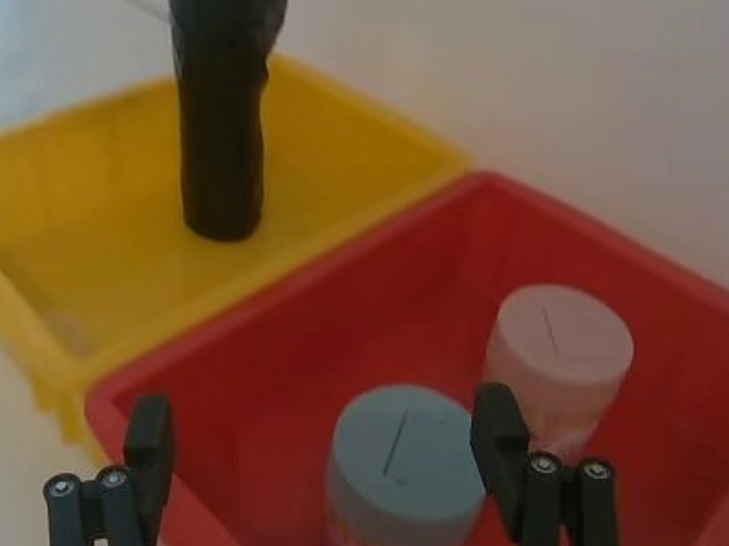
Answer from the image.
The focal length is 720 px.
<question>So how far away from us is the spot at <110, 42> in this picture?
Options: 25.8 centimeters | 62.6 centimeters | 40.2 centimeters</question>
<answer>62.6 centimeters</answer>
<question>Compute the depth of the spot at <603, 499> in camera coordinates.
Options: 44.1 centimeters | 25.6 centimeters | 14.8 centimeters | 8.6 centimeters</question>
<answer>14.8 centimeters</answer>
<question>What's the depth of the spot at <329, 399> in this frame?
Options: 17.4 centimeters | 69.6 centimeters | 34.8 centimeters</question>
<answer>34.8 centimeters</answer>
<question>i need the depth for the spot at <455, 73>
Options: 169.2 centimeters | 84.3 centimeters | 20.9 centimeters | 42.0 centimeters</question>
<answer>42.0 centimeters</answer>
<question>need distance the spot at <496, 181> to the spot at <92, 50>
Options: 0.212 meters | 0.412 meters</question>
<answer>0.412 meters</answer>
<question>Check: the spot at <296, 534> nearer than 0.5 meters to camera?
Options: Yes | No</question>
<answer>Yes</answer>
